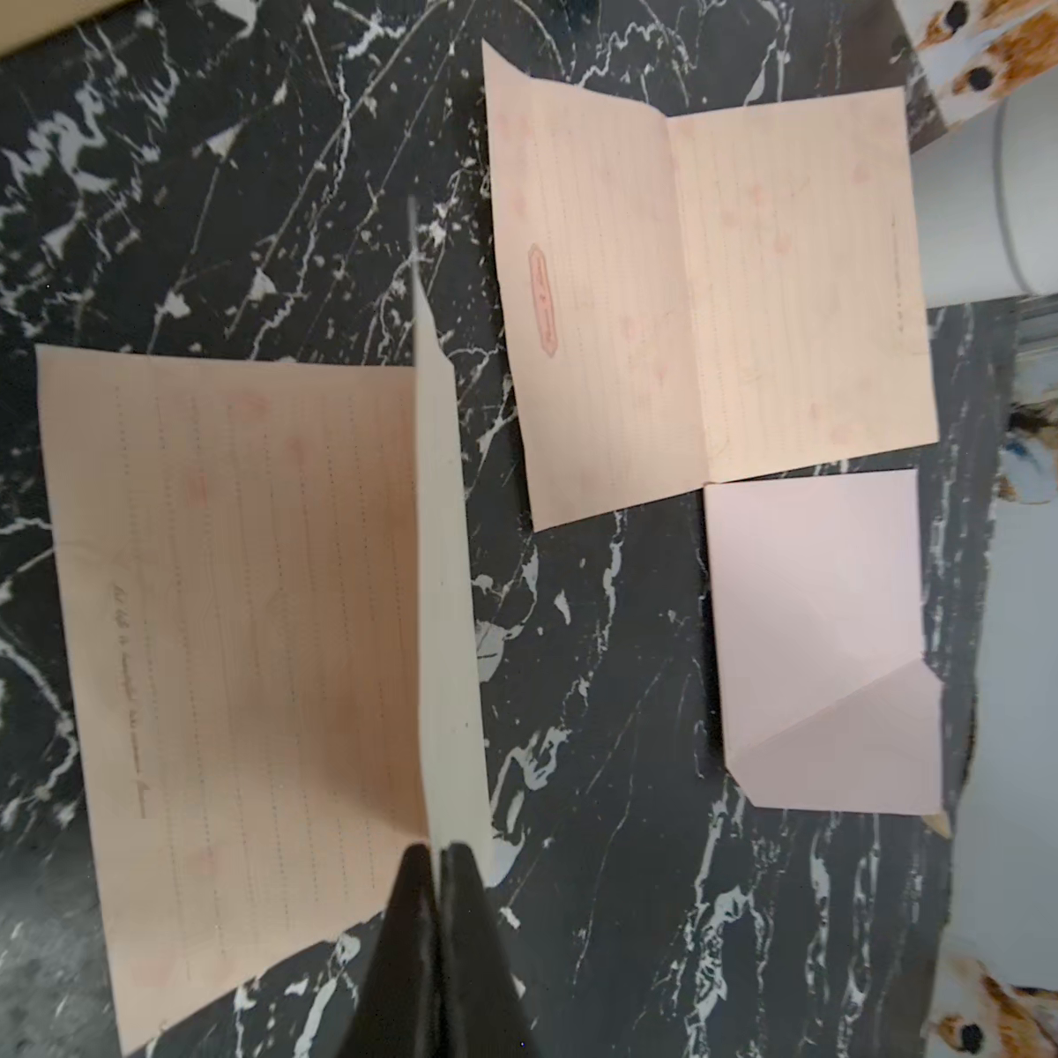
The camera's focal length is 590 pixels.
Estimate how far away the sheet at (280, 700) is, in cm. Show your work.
Real span ≈ 14.0 cm
Endpoints: (240, 363), (309, 943)
Span in the image = √((309 - 240)² + (943 - 363)²) = 584 px
Depth = focal length · real span / span in the image = 590 · 14.0 / 584 = 14.1 cm
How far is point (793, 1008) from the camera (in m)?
0.29
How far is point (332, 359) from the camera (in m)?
0.16
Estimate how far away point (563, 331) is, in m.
0.21
